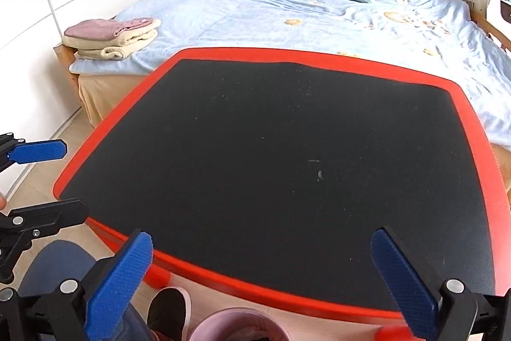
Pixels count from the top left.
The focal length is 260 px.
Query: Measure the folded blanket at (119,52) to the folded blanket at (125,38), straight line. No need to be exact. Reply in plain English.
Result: About 5 centimetres apart.
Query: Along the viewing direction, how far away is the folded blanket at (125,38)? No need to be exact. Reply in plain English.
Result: The camera is 77 centimetres from the folded blanket at (125,38).
